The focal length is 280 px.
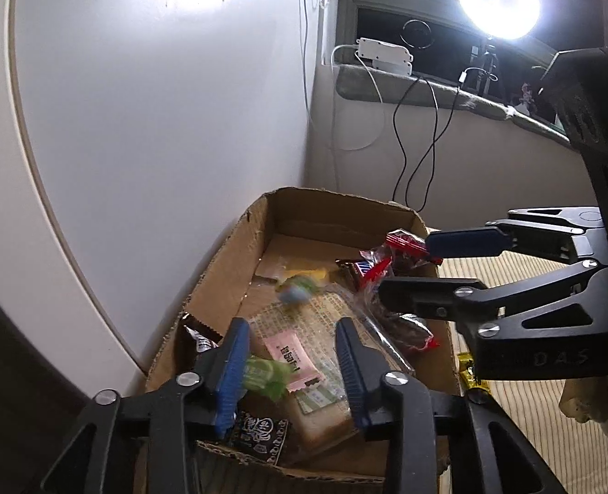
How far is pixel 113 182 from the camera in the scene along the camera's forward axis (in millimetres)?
110

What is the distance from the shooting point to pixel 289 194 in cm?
30.6

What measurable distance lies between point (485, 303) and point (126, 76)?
0.180m

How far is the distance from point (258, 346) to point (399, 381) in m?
0.124

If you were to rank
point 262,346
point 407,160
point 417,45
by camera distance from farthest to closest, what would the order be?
point 417,45 → point 407,160 → point 262,346

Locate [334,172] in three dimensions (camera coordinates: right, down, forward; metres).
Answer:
(0.077, -0.186, 0.681)

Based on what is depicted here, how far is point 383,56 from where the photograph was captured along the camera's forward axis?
54.2 centimetres

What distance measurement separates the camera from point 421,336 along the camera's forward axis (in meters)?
0.174

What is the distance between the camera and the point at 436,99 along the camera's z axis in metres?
0.515

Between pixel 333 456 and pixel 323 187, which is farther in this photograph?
pixel 323 187

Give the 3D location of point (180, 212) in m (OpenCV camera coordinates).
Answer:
(-0.084, -0.024, 0.179)

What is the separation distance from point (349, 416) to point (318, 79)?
62.3cm

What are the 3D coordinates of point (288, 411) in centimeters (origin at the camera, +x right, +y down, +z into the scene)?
(-0.8, 9.4, 14.2)

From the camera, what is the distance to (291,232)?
0.329 m

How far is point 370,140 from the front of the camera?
2.032 feet

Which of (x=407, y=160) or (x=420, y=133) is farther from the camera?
(x=407, y=160)

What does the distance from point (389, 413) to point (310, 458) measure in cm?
11.9

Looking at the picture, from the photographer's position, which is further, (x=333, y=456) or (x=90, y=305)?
(x=333, y=456)

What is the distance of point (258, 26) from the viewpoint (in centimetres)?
22.1

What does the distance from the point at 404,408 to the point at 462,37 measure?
199.8cm

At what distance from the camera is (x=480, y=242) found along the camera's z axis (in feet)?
0.478

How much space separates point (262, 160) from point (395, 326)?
0.251 metres

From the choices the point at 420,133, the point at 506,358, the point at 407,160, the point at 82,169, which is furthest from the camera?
the point at 407,160
